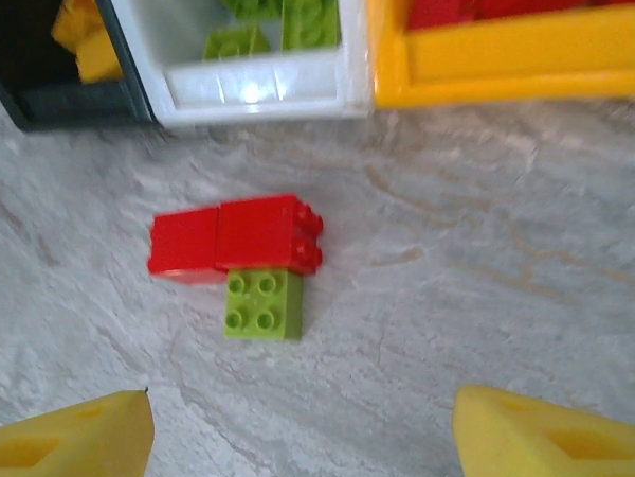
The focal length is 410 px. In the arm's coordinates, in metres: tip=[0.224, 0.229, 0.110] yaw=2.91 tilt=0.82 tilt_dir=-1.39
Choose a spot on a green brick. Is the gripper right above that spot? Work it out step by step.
Green brick: at (265, 296)
Going straight down, the gripper lands at: (390, 392)
Error right in the picture: about -0.049 m
Error up in the picture: about 0.043 m
Picture right, in the arm's axes = (cos(yaw), sin(yaw)) = (cos(2.91), sin(2.91)) = (-0.973, 0.230)
Picture up, in the arm's axes = (-sin(yaw), cos(yaw)) = (-0.230, -0.973)
Move = error right * picture right + error up * picture up = -0.049 * (-0.973, 0.230) + 0.043 * (-0.230, -0.973) = (0.038, -0.053) m
Goal = tip + move = (0.224, 0.229) + (0.038, -0.053) = (0.262, 0.176) m
Length of the move = sqrt(0.038^2 + (-0.053)^2) = 0.065 m
Lined up (within 0.02 m)? 0.065 >= 0.02, so no
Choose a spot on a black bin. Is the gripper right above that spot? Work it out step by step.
Black bin: at (5, 31)
Going straight down, the gripper lands at: (390, 392)
Error right in the picture: about -0.207 m
Error up in the picture: about 0.215 m
Picture right, in the arm's axes = (cos(yaw), sin(yaw)) = (cos(2.91), sin(2.91)) = (-0.973, 0.230)
Picture up, in the arm's axes = (-sin(yaw), cos(yaw)) = (-0.230, -0.973)
Move = error right * picture right + error up * picture up = -0.207 * (-0.973, 0.230) + 0.215 * (-0.230, -0.973) = (0.152, -0.257) m
Goal = tip + move = (0.224, 0.229) + (0.152, -0.257) = (0.376, -0.028) m
Length of the move = sqrt(0.152^2 + (-0.257)^2) = 0.299 m
Lined up (within 0.02 m)? 0.299 >= 0.02, so no
